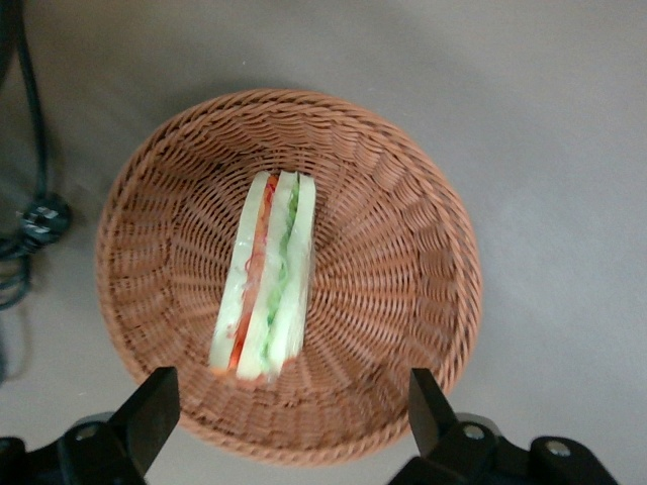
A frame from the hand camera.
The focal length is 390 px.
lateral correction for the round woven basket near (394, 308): Right
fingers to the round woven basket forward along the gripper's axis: 0.15 m
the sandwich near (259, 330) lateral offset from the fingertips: Left 0.03 m
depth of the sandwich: 0.23 m
